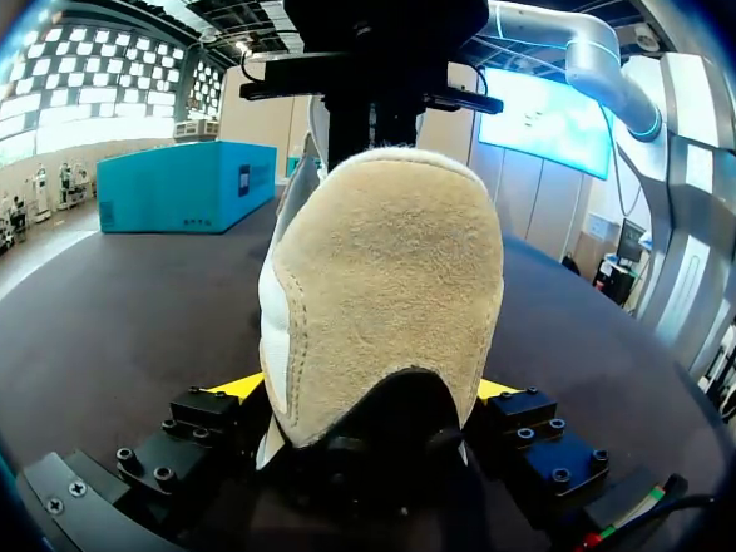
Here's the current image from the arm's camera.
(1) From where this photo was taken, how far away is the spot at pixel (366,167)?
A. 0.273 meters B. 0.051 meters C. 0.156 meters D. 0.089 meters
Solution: B.
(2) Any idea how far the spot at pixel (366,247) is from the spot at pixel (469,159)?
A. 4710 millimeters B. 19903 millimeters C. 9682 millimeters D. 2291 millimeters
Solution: D.
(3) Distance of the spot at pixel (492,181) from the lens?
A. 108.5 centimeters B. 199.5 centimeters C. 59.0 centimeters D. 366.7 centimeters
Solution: B.
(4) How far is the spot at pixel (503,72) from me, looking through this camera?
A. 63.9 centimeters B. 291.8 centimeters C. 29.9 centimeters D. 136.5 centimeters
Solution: D.
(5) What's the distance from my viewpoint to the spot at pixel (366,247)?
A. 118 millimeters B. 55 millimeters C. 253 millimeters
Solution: B.
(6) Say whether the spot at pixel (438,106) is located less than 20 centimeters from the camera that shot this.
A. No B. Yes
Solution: B.
